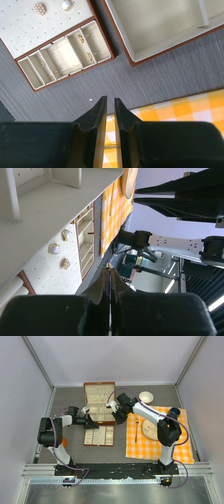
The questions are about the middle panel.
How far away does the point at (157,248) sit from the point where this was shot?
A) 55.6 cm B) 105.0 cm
A) 55.6 cm
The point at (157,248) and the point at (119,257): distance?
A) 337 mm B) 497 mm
A) 337 mm
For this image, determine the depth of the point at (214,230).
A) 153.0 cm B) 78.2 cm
B) 78.2 cm
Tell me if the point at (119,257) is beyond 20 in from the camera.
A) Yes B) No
A) Yes
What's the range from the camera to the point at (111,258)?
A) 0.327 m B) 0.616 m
B) 0.616 m
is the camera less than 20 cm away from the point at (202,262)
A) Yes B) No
B) No
